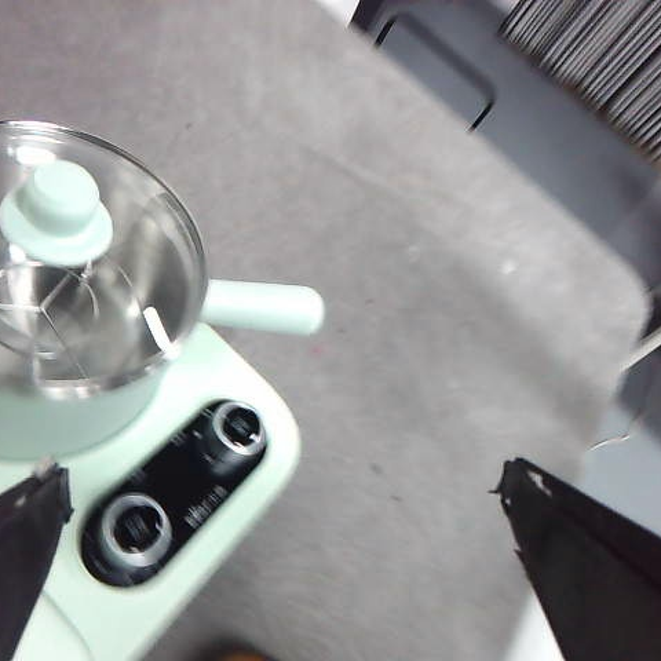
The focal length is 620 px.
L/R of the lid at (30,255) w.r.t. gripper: Left.
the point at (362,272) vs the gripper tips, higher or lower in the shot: Higher.
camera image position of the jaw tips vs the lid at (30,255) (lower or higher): Lower.
